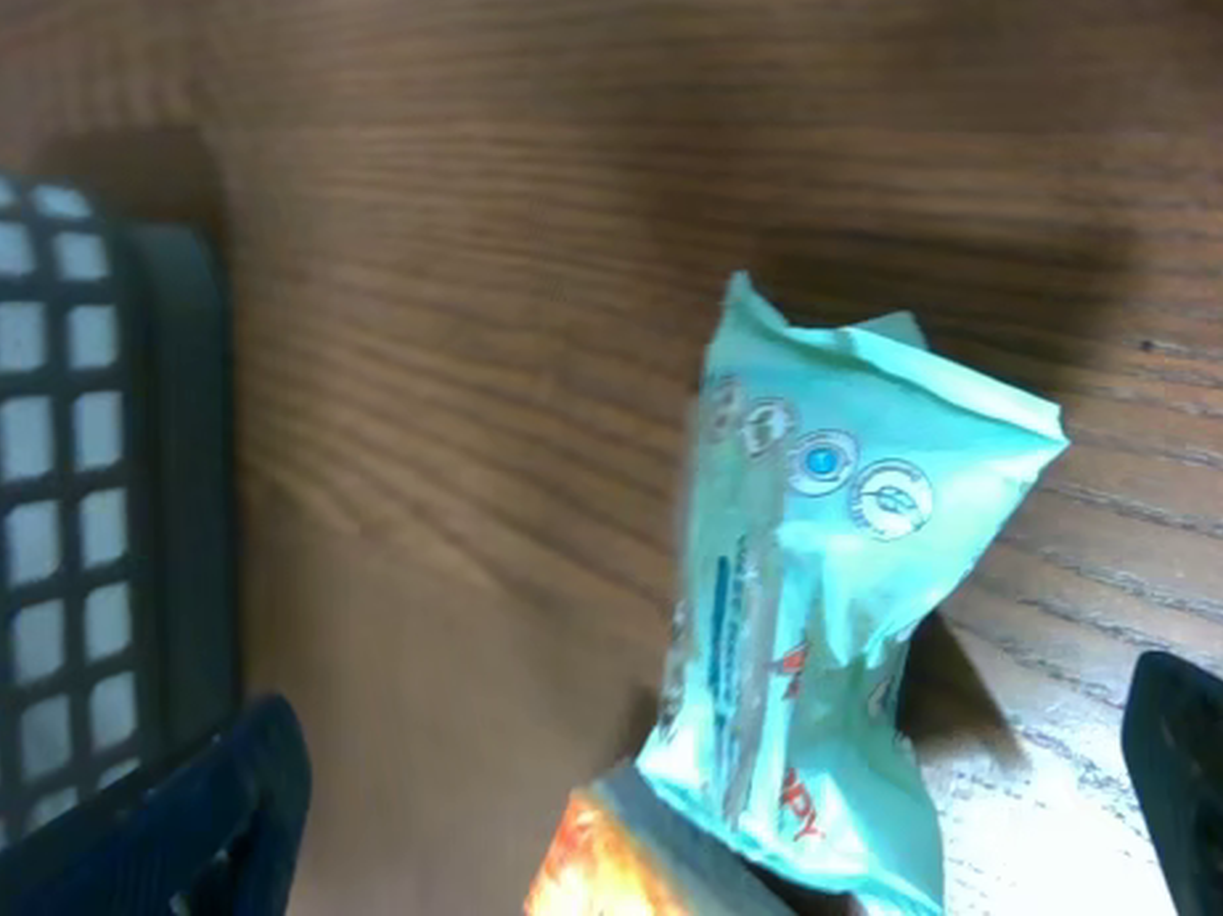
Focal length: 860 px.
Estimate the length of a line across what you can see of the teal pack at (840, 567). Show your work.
Real size ≈ 11.1 cm
Endpoints: (762, 861), (907, 319)
Size in the image = √((907 - 762)² + (861 - 319)²) = 561 px
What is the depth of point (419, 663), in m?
0.297
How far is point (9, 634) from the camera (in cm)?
28.5
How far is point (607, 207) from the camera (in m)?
0.229
